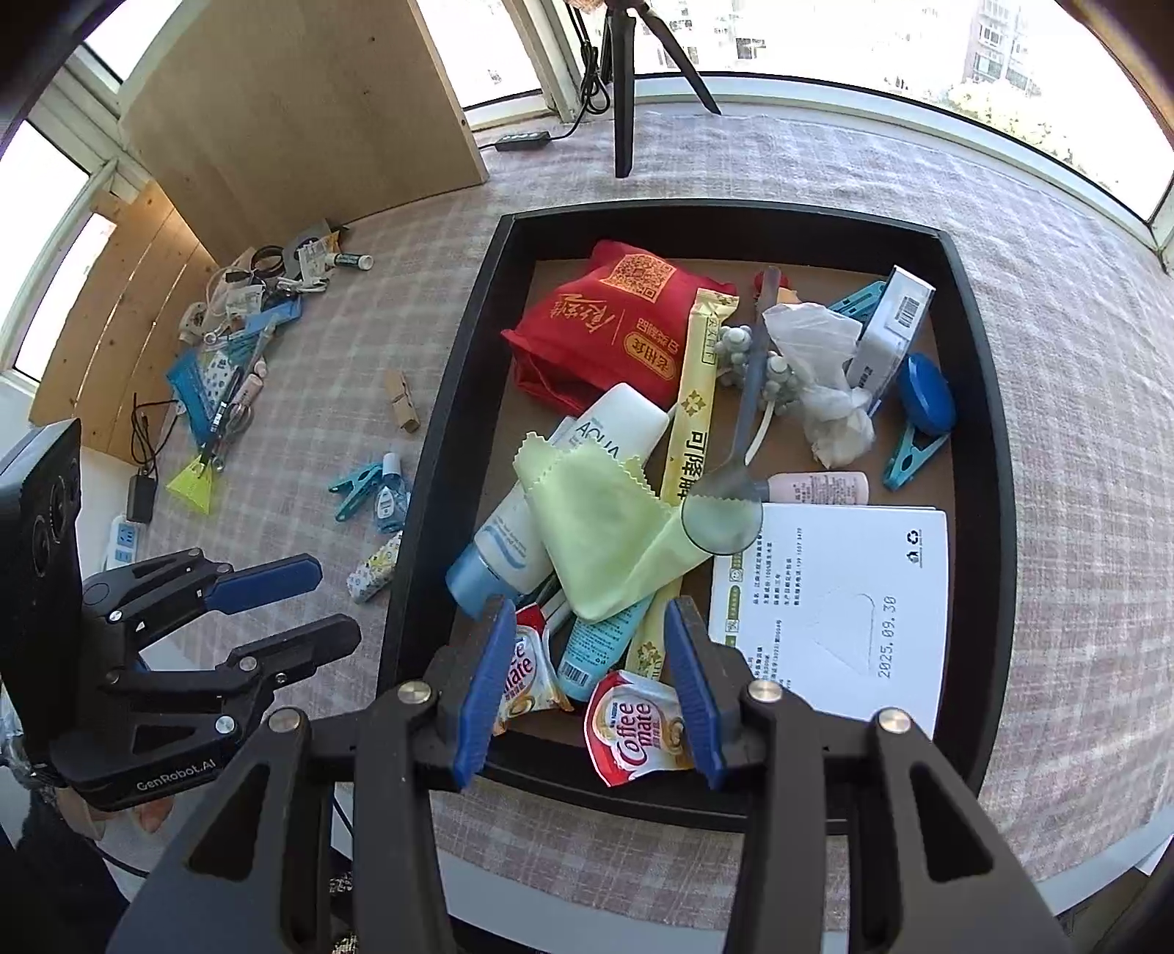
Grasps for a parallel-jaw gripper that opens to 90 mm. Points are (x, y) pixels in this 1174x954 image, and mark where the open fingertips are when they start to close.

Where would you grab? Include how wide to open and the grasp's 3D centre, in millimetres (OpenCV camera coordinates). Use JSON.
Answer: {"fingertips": [[387, 411], [421, 385]], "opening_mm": 34, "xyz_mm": [-137, -67, 313]}

